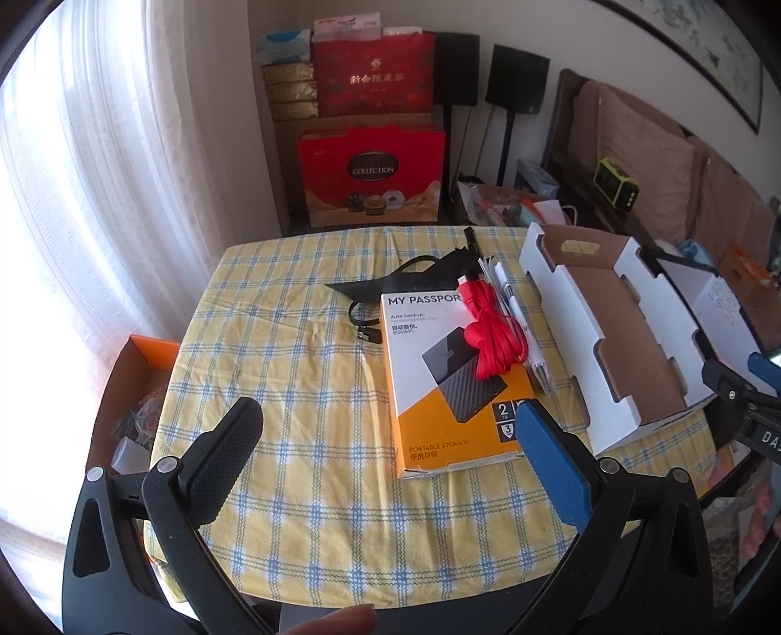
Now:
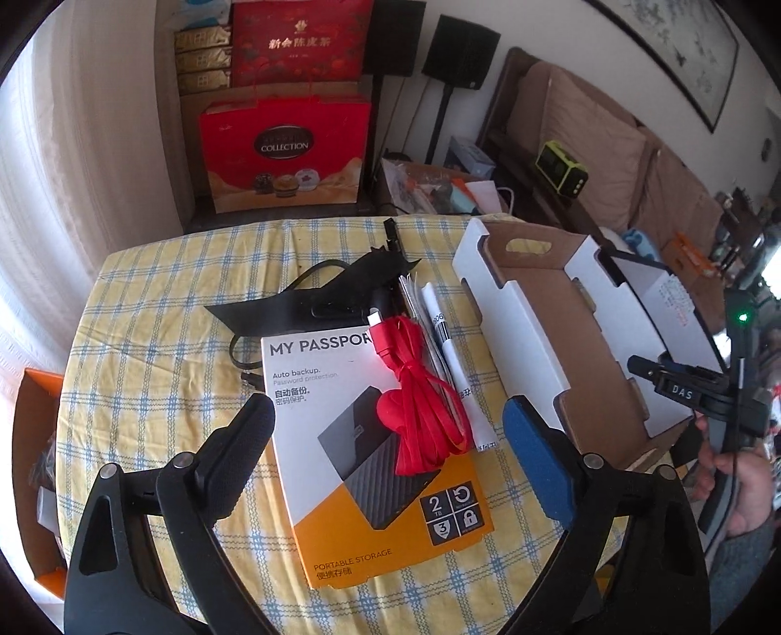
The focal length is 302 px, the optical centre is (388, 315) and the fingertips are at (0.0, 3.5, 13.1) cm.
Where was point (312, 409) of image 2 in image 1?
[418, 338]
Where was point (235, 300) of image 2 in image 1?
[350, 280]
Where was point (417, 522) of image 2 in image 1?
[489, 421]
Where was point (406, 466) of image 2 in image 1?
[484, 368]
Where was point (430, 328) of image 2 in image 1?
[500, 290]
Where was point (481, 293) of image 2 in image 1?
[539, 279]
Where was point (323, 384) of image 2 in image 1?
[426, 323]
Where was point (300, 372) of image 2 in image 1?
[410, 315]
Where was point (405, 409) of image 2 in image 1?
[484, 332]
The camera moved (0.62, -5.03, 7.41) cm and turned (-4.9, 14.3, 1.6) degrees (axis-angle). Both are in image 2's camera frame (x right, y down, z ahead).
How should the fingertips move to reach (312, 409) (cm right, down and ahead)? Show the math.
Same point in image 1: (418, 338)
Lens distortion: small
With the camera's turn undone = (418, 338) rotated by (4.9, -14.3, -1.6) degrees = (342, 312)
Parallax in y = 312 - 409 = -97 px
Pixels from centre = 312 - 315 = -3 px
Depth = (focal length * move down - pixels from centre * move ahead) / parallax = (302 * (-5.03) - (-3) * 7.41) / (-97) = (-1519.06 - (-22.23)) / (-97) = -1496.83 / (-97) = 15.4 cm
Right of the camera: about -4.1 cm
Down from the camera: about 5.1 cm
Offset = (right, down, depth) - fingertips = (-4.1, 5.1, 15.4) - (0.0, 3.5, 13.1) = (-4.1, 1.6, 2.3) cm
If I closed now, would that point be between the fingertips? no
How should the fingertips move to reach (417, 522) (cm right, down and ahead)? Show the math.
Same point in image 1: (489, 421)
Lens distortion: too large to triangulate
Depth by eye: about 12.3 cm
Right of the camera: about 1.5 cm
Down from the camera: about 10.2 cm
Offset = (right, down, depth) - fingertips = (1.5, 10.2, 12.3) - (0.0, 3.5, 13.1) = (1.5, 6.7, -0.8) cm
If I closed now, would that point be between the fingertips? no
